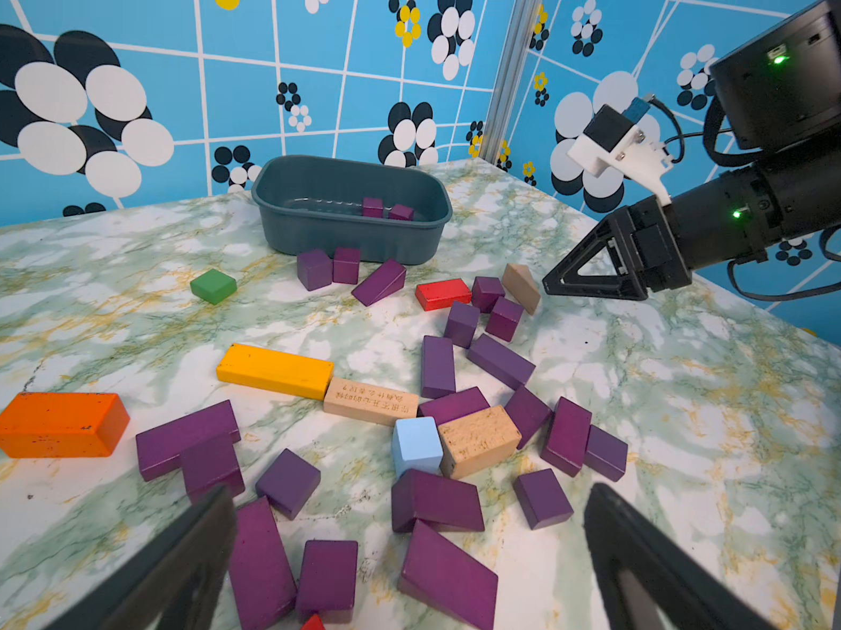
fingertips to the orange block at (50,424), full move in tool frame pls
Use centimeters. Left 22.2 centimeters, down 8.0 centimeters and forward 10.6 centimeters
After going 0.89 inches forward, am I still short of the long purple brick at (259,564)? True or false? True
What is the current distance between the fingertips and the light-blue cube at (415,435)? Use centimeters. Approximately 16.9 centimeters
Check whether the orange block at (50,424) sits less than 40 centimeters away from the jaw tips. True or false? True
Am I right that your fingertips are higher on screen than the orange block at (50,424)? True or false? False
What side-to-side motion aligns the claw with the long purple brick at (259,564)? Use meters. Left 0.081 meters
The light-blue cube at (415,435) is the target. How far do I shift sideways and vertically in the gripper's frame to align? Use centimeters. Right 1.0 centimeters and down 11.1 centimeters
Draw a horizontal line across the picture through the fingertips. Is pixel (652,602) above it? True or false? False
